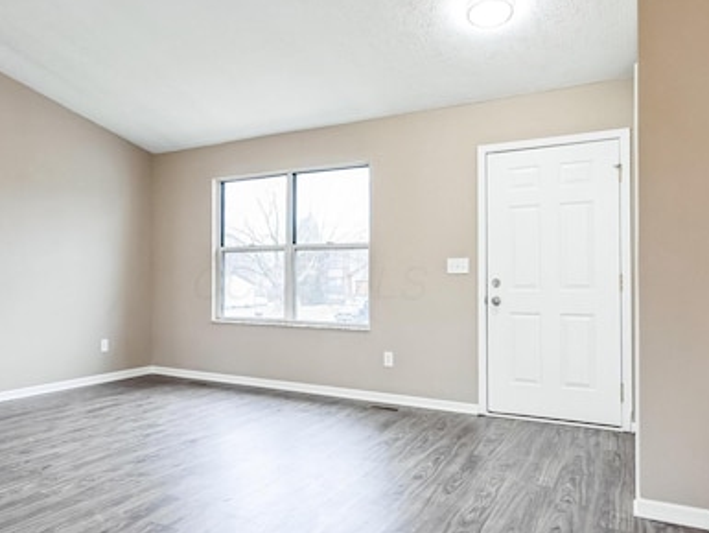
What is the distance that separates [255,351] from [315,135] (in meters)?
2.12

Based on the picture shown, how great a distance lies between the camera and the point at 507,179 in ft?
13.8

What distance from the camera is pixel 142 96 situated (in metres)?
4.63

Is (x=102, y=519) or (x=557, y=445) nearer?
(x=102, y=519)

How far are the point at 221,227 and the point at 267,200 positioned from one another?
2.10 ft

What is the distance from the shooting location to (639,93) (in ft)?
8.26

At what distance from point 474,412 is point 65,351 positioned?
12.1ft

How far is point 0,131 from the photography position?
4377mm

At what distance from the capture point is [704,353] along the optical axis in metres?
2.39

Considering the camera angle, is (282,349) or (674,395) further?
(282,349)

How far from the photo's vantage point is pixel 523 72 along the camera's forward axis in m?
3.91

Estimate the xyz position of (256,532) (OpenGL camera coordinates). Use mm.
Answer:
(-399, -1071, -2140)

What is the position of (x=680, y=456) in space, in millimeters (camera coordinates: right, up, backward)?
(1362, -804, -2400)

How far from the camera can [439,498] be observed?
8.34ft

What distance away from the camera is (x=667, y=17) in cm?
251

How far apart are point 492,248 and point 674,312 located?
1.85 meters

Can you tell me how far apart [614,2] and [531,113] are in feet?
3.41

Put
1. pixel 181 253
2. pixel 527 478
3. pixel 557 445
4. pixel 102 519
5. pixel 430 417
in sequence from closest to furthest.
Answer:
pixel 102 519 → pixel 527 478 → pixel 557 445 → pixel 430 417 → pixel 181 253

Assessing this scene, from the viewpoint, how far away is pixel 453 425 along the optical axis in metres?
3.90

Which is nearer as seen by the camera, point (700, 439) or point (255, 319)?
point (700, 439)

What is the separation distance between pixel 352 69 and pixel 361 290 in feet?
5.99

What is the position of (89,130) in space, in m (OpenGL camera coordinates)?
(-2.60, 1.33, -5.15)

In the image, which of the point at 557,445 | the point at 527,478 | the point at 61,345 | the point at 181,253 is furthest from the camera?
the point at 181,253
